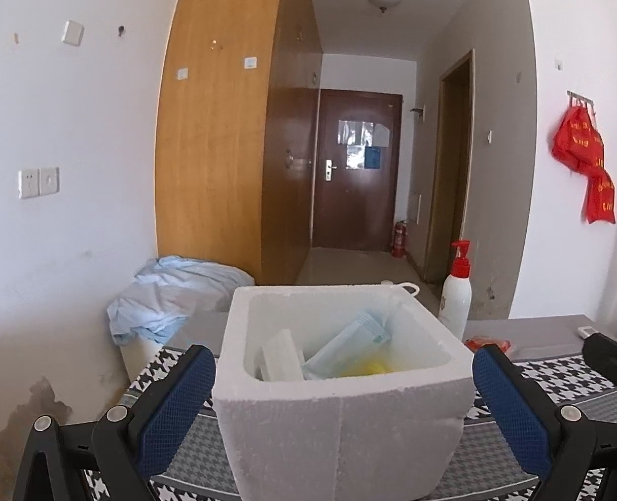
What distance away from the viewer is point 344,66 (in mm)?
3434

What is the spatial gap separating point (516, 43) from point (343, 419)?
1.890m

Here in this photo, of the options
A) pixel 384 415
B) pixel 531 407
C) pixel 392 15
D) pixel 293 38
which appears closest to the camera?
pixel 531 407

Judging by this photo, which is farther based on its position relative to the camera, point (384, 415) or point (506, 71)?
point (506, 71)

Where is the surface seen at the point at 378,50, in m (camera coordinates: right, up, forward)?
(0.782, 2.417, 3.142)

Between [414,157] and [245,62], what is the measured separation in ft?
8.994

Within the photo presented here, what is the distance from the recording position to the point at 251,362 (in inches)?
8.91

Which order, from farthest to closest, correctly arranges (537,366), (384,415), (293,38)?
1. (293,38)
2. (537,366)
3. (384,415)

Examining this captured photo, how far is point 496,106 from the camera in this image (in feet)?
4.789

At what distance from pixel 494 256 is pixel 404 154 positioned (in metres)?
2.431

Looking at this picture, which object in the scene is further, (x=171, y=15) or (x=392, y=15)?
(x=392, y=15)

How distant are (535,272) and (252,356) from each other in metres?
1.543

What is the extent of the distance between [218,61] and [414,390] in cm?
156.9

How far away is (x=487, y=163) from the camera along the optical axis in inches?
64.44

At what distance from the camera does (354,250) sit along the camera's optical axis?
3.922 meters

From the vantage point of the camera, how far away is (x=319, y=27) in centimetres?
262.2

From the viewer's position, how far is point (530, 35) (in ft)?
3.210

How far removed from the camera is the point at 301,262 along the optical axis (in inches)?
121.22

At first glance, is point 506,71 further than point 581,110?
Yes

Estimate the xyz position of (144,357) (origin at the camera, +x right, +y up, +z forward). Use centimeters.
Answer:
(-68.0, -42.6, 109.9)

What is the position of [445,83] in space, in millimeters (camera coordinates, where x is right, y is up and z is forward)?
(1204, 1535, 2343)

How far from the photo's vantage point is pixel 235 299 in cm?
28.9

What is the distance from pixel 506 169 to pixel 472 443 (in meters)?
1.583
